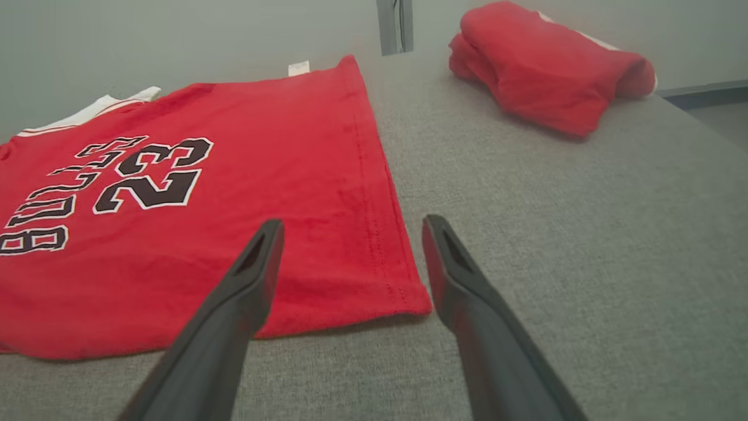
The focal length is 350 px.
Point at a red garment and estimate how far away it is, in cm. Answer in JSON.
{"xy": [555, 75], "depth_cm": 23.6}
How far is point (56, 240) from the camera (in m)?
0.23
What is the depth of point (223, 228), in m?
0.22
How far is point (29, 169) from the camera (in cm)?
32.0
